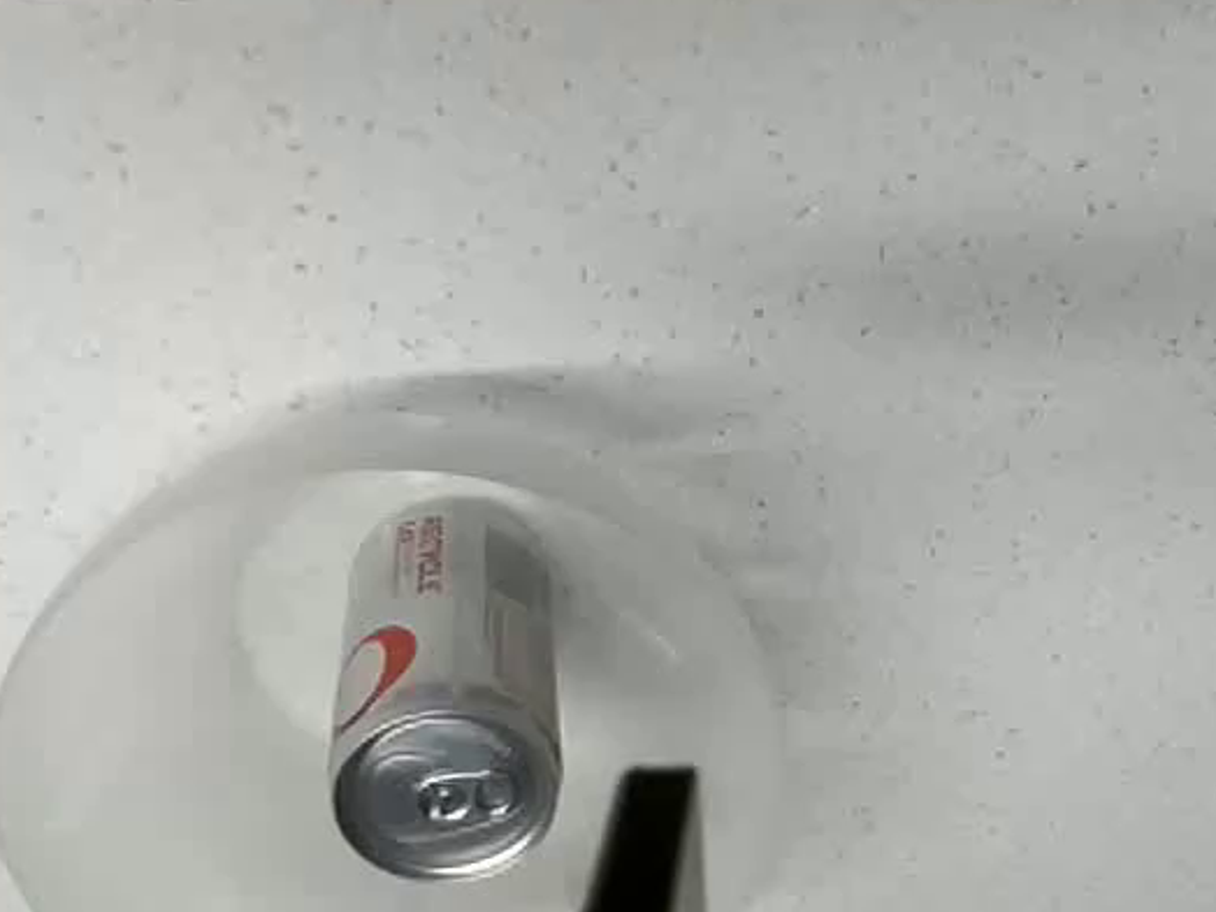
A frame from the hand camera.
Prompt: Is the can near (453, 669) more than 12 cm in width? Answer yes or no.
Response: no

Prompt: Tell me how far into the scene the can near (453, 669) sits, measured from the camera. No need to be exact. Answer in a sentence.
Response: The distance from the camera to the can near (453, 669) is 41 cm.

